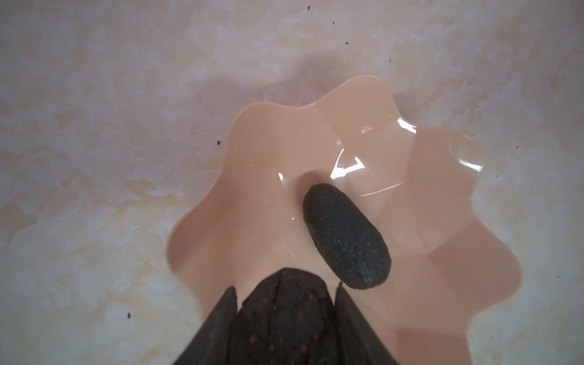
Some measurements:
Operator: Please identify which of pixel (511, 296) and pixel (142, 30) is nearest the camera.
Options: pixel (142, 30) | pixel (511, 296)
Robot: pixel (511, 296)
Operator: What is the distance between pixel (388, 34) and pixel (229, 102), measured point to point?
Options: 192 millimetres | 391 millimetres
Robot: 192 millimetres
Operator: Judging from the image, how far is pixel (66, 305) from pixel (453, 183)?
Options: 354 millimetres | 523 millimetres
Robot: 354 millimetres
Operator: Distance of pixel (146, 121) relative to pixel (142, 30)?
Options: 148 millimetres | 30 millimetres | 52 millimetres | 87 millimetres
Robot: 87 millimetres
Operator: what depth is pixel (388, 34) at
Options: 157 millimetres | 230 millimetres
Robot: 230 millimetres
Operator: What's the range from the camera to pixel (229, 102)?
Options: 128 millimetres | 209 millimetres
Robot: 209 millimetres
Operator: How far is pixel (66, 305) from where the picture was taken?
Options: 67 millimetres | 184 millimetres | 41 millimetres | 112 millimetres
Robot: 184 millimetres
